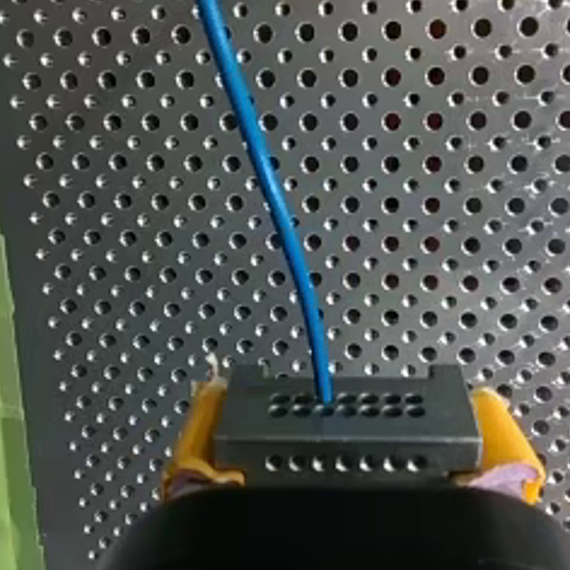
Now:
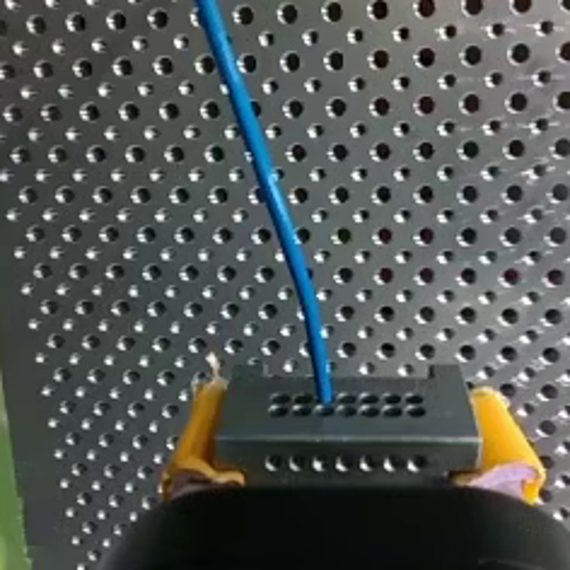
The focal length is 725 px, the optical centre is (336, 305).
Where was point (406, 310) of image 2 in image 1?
[411, 314]
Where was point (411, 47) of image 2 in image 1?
[422, 66]
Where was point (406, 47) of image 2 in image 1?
[418, 66]
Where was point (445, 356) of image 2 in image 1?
[446, 358]
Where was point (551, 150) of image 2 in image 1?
[553, 166]
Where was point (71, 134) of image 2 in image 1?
[94, 142]
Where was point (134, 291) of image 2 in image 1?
[150, 292]
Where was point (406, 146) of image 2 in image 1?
[415, 159]
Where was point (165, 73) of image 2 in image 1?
[186, 86]
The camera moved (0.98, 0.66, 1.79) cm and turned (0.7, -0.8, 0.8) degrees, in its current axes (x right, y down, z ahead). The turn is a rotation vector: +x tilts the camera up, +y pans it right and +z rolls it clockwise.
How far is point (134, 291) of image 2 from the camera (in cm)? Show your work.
In image 1: (150, 292)
Lens distortion: small
With the camera's turn undone = (150, 292) rotated by (-0.7, 0.8, -0.8) degrees = (161, 303)
Shift in x = 161 - 134 = 27 px
Pixels from centre = 161 - 336 = -175 px
Depth = (focal length · move right - pixels from centre · move ahead) / shift = (725 · 0.98 - (-175) · 1.79) / 27 = (710.5 - (-313.25)) / 27 = 1023.75 / 27 = 37.9 cm
